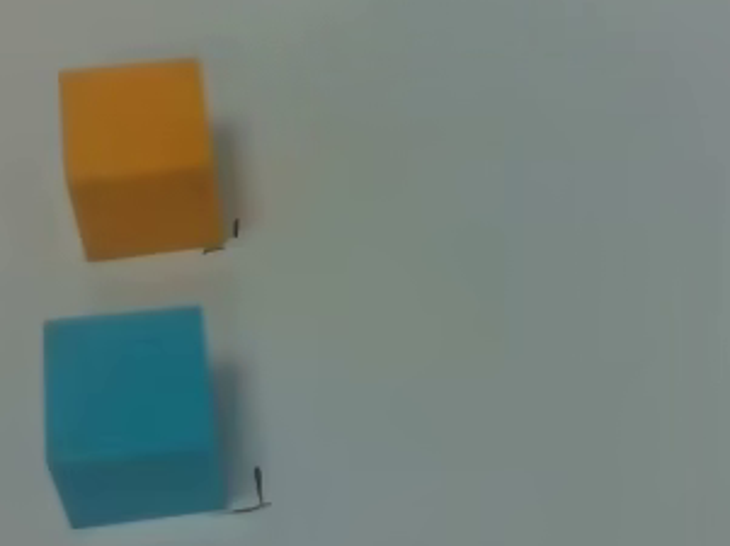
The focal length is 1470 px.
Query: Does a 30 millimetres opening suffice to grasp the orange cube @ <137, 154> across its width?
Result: No
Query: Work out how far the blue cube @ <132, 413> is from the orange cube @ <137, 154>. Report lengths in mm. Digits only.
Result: 80
